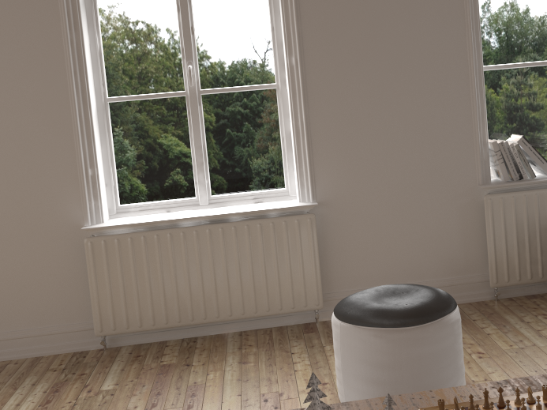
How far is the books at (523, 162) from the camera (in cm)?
406.8
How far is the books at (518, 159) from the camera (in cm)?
406.8
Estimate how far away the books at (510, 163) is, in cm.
406.0
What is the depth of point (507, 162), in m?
3.998
